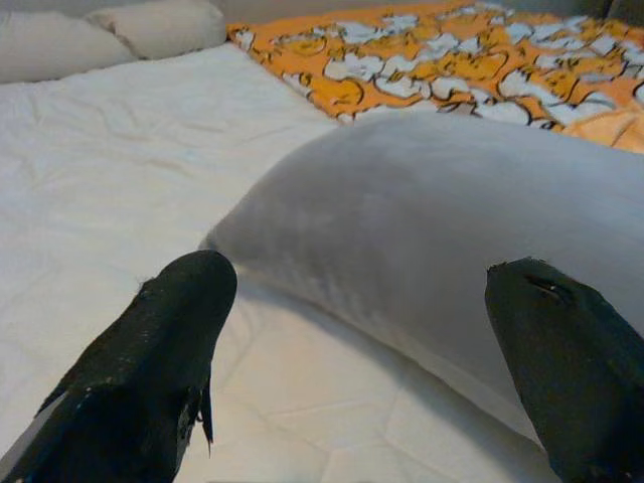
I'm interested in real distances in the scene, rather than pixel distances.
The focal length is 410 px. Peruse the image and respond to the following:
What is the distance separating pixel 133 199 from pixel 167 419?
482 mm

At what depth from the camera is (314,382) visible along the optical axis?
0.30 m

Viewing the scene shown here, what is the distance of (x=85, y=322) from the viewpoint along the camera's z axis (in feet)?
1.16

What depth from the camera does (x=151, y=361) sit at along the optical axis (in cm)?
6.2

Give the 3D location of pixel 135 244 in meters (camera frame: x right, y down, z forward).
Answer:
(-0.198, 0.001, 0.432)

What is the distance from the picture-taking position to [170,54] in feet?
3.10

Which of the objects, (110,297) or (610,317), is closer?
(610,317)

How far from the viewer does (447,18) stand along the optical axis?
1060 millimetres

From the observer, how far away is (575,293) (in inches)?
2.95

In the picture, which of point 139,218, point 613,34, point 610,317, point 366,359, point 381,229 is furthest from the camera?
point 613,34

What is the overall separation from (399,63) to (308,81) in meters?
0.19

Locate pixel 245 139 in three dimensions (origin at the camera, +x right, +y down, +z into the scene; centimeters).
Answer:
(-11.8, -15.4, 60.9)

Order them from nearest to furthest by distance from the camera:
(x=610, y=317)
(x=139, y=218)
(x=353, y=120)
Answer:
(x=610, y=317) → (x=139, y=218) → (x=353, y=120)

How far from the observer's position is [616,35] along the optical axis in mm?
879

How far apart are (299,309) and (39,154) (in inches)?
19.63

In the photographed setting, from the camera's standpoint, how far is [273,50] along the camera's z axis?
0.90m

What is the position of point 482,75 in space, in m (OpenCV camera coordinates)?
(0.286, -0.304, 0.744)

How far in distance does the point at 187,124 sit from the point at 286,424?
0.53m

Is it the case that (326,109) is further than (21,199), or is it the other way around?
(326,109)

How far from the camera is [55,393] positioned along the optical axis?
58 mm

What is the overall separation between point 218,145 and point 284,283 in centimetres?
35.3

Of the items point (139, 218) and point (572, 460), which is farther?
point (139, 218)
